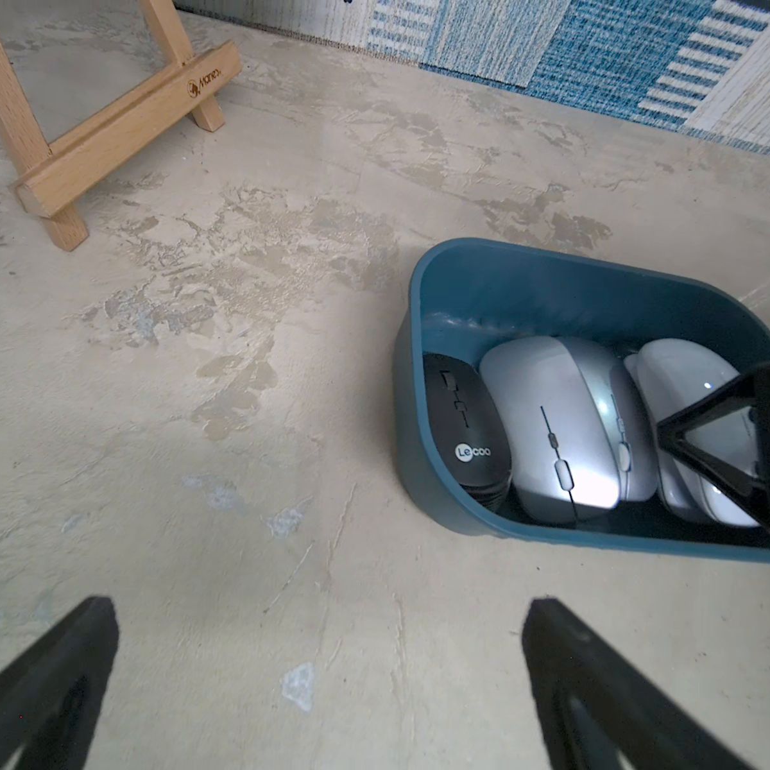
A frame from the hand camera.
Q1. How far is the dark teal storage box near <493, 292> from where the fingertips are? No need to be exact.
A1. 24 cm.

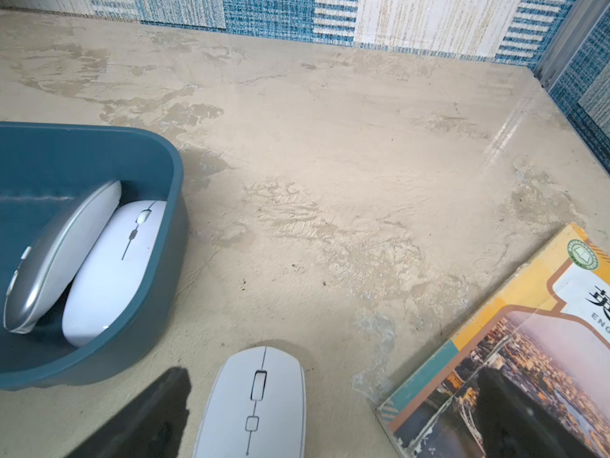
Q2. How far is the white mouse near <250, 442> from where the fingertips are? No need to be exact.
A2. 10 cm.

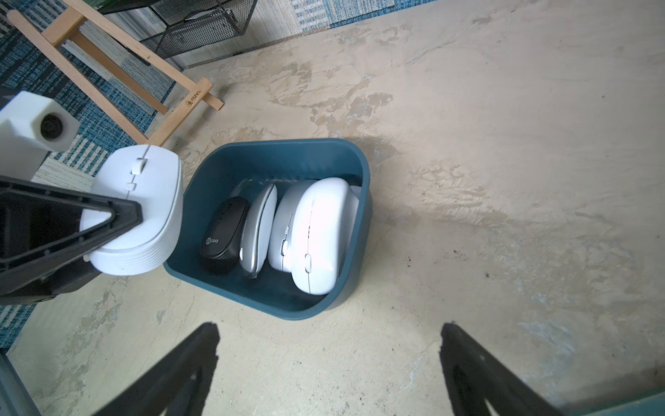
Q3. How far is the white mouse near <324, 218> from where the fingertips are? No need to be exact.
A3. 13 cm.

